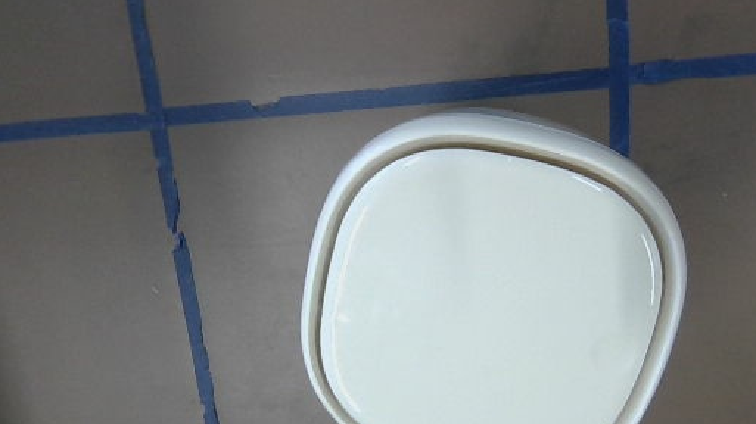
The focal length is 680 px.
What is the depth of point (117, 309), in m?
0.406
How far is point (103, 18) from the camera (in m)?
0.353
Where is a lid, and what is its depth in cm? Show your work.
Pixel: (495, 287)
Endpoints: (311, 251), (671, 341)
Size in the image = √((671 − 311)² + (341 − 251)²) = 371 px
Real size ≈ 12.9 cm
Depth = focal length × real size / size in the image = 680 × 12.9 / 371 = 23.6 cm
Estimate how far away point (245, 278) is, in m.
0.390
